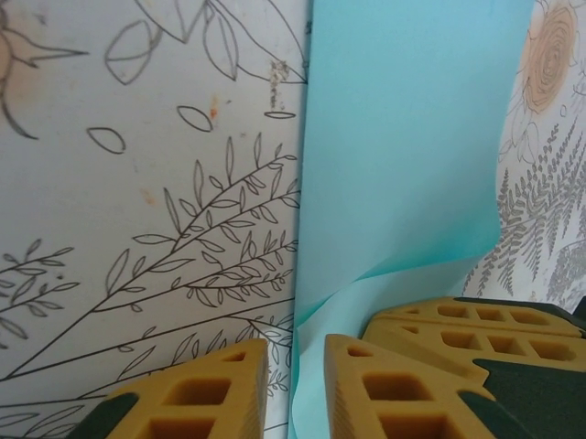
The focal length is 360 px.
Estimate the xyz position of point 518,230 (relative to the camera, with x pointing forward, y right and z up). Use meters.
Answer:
(0.184, 0.118, -0.006)

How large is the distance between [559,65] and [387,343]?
139 mm

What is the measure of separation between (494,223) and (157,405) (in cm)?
14.9

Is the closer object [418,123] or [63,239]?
[63,239]

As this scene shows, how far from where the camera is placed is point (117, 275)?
0.07 m

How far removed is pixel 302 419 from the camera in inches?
4.72

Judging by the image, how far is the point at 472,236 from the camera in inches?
5.74

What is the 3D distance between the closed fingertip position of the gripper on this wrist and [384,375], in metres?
0.03

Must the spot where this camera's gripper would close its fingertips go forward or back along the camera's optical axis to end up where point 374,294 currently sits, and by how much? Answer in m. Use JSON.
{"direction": "forward", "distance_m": 0.028}

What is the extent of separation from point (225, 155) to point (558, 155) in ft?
0.61

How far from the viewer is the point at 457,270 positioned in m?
0.15

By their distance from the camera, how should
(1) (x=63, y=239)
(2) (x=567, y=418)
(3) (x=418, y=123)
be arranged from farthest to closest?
(3) (x=418, y=123) → (2) (x=567, y=418) → (1) (x=63, y=239)

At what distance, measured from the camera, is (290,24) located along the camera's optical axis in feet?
0.24

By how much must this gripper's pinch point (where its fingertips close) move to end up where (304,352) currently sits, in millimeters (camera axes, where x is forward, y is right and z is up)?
(15, 3, -5)

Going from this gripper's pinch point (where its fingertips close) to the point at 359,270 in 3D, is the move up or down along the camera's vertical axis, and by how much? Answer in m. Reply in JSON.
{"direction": "up", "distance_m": 0.019}

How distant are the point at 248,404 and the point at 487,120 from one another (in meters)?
0.12

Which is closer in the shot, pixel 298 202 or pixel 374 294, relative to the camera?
pixel 298 202

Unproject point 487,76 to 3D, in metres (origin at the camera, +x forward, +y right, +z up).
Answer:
(0.120, 0.067, 0.048)

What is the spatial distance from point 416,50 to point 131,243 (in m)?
0.09

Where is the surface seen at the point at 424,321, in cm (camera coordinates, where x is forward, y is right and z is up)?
(11.8, 4.5, -3.4)

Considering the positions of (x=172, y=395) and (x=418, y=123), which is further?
(x=418, y=123)

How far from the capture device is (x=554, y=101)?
15.9 centimetres

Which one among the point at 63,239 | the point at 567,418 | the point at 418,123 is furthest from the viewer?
the point at 418,123

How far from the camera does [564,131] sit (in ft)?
0.58

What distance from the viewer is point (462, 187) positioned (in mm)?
133

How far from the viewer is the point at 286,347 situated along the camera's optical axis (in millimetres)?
104
